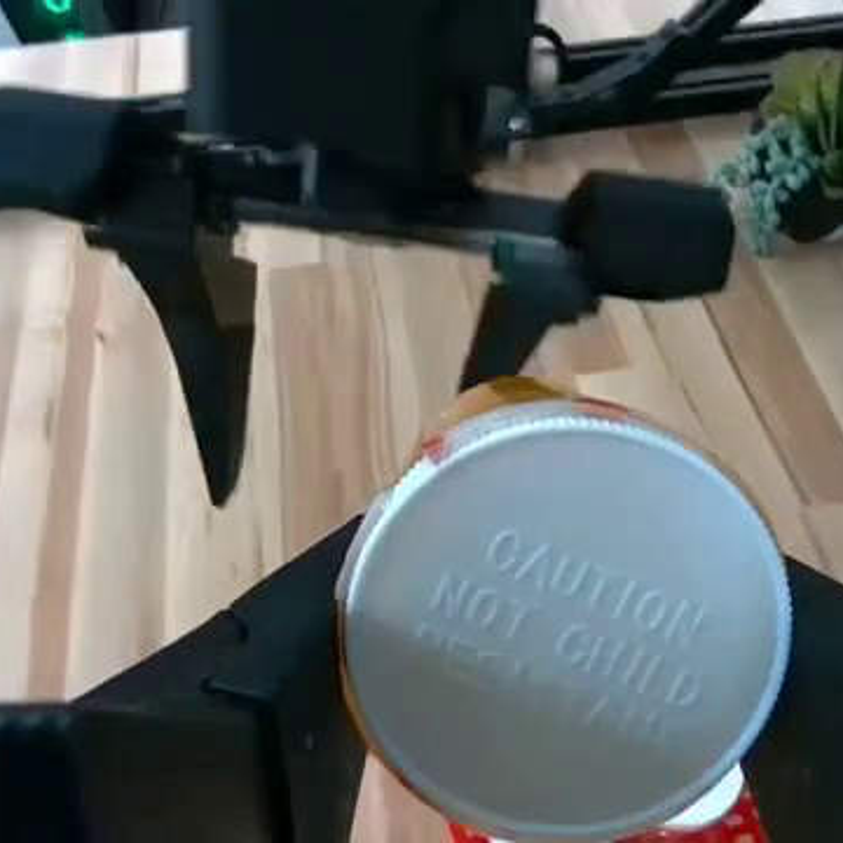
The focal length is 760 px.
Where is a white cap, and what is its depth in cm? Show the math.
Position in the image: (567, 588)
Endpoints: (345, 627), (787, 627)
Size in pixels = 787 - 345 = 442 px
True size: about 4.3 cm
Depth = focal length * true size / size in pixels = 760 * 4.3 / 442 = 7.4 cm
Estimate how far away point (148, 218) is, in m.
0.181
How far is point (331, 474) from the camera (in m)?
0.395
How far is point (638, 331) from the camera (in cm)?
44.5
